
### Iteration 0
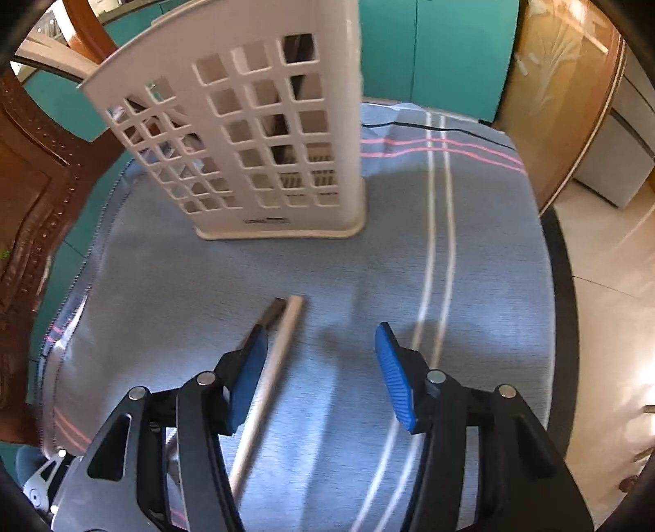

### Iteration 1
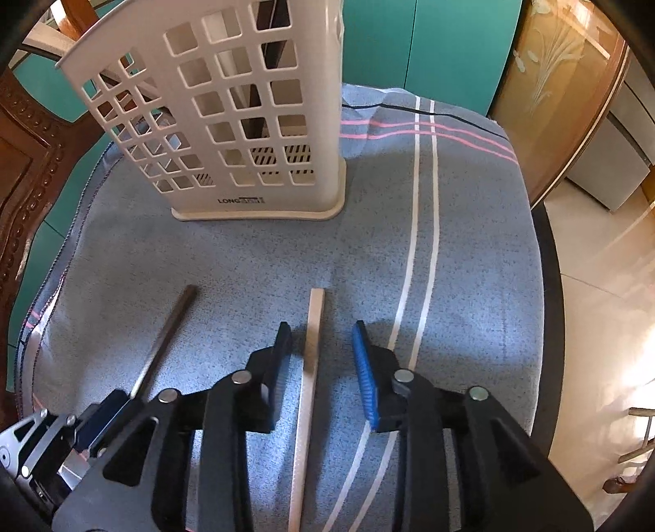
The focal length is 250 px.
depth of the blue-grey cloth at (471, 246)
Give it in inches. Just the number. 5.6
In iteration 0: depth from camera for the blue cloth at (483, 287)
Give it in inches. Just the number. 5.1
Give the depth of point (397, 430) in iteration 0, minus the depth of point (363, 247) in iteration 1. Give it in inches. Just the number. -1.5
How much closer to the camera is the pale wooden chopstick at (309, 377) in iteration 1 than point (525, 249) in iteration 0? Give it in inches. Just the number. 0.9
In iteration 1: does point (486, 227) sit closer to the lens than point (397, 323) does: no
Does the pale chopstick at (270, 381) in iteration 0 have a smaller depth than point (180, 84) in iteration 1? no
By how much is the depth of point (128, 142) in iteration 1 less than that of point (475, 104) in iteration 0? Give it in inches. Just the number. 28.7
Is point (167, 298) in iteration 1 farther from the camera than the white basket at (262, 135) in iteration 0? yes
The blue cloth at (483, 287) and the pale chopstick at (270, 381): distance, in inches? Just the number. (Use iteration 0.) 5.3
